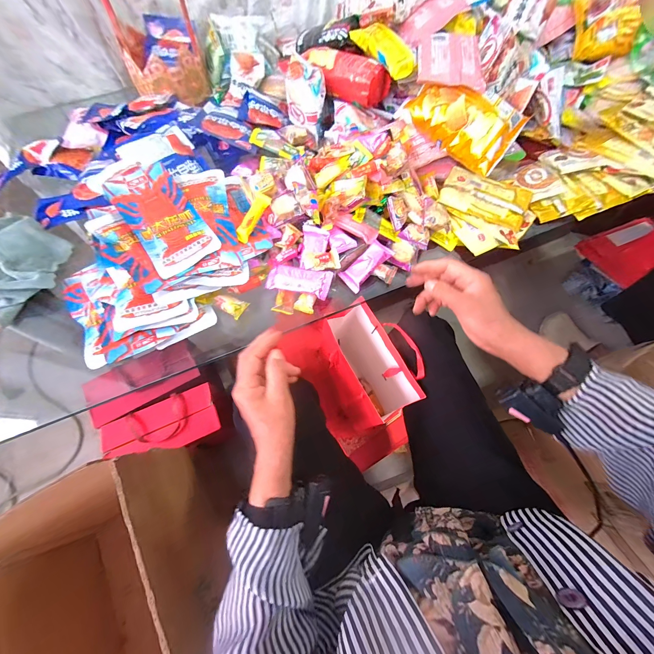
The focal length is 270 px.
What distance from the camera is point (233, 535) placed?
0.29 metres

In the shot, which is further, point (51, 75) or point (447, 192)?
point (51, 75)

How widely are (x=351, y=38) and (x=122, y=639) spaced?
140.7cm

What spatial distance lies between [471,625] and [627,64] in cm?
99.0

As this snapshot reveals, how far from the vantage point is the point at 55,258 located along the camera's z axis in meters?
0.48

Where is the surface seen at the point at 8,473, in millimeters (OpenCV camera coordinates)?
(-975, 448, 840)

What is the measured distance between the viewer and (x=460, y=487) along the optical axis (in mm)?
420

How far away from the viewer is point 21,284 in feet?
1.46

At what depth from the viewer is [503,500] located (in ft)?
1.24

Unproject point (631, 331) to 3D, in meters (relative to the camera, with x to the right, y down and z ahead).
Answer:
(0.687, 0.011, 0.618)

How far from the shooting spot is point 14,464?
85.3cm

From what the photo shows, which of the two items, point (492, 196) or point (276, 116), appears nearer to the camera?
point (492, 196)

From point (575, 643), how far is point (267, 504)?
0.25 meters

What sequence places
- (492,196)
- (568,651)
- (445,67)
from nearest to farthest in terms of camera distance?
(568,651)
(445,67)
(492,196)

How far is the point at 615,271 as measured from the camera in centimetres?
78.5

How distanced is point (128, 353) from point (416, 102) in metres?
0.60

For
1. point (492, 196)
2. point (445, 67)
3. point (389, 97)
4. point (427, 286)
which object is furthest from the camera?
point (389, 97)

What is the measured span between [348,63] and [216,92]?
339mm

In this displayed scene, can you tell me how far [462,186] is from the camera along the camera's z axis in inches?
19.50

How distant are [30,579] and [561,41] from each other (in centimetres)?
167.4

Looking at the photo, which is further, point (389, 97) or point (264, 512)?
point (389, 97)

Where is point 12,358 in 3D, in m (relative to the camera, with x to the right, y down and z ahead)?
(-1.086, 0.108, 0.947)

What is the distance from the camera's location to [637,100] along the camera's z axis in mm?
530
